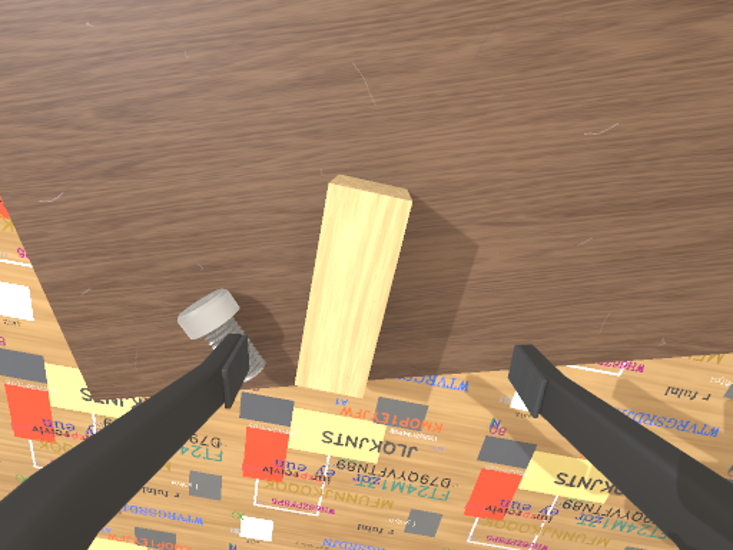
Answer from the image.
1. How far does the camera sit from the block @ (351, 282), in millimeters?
174 millimeters.
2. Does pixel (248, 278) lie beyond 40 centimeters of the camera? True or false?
false
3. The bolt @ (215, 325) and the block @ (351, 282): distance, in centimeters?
About 8.1 centimeters apart.
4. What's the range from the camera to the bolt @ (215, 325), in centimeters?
Maybe 19.8 centimeters.
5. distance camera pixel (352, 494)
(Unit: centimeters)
Estimated at 27.7 centimeters.
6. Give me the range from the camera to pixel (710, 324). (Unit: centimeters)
Looks like 21.7 centimeters.
